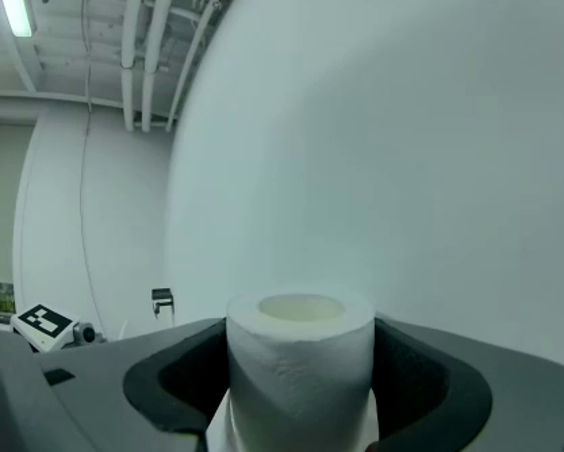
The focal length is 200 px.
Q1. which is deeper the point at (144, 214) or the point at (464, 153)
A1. Looking at the point at (144, 214) and the point at (464, 153), the one further back is the point at (144, 214).

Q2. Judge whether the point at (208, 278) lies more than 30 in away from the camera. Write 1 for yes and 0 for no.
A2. 0

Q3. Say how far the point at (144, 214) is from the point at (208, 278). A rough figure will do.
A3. The direct distance between the point at (144, 214) and the point at (208, 278) works out to 71 in.

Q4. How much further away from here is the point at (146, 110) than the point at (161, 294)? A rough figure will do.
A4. Compared with the point at (161, 294), the point at (146, 110) is farther from the lens by 19 in.

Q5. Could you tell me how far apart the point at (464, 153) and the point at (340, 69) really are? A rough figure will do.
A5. A string stretched from the point at (464, 153) to the point at (340, 69) would measure 4 in.

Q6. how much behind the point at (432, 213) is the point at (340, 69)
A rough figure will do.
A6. The front-to-back separation from the point at (432, 213) back to the point at (340, 69) is 2 in.

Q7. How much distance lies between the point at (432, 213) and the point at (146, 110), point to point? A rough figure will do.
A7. Measured in 3D, the distance from the point at (432, 213) to the point at (146, 110) is 83 in.

